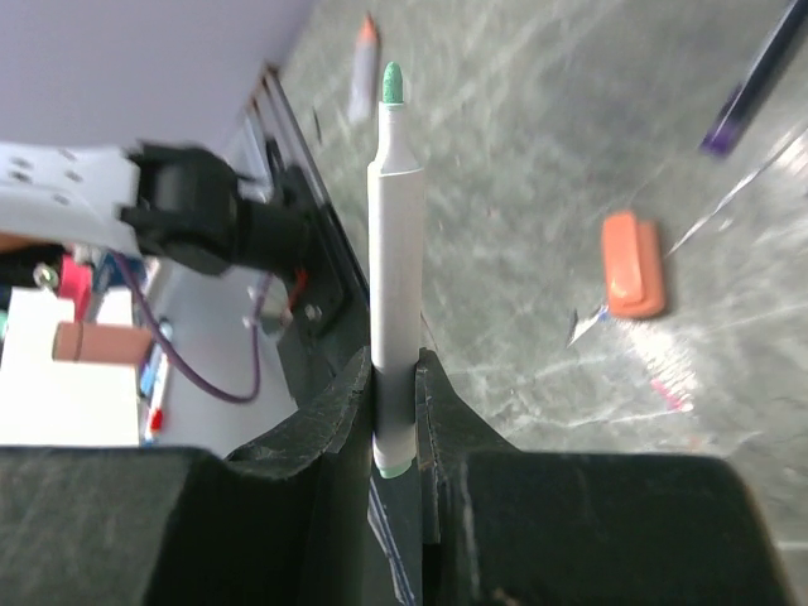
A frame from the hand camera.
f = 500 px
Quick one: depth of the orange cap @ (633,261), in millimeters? about 211mm
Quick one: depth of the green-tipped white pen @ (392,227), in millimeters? about 109mm
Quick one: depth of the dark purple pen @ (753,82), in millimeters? about 196mm
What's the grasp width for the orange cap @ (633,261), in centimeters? about 2.3cm
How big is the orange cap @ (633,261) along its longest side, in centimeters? about 4.8cm
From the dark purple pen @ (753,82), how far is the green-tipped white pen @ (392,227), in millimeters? about 180mm
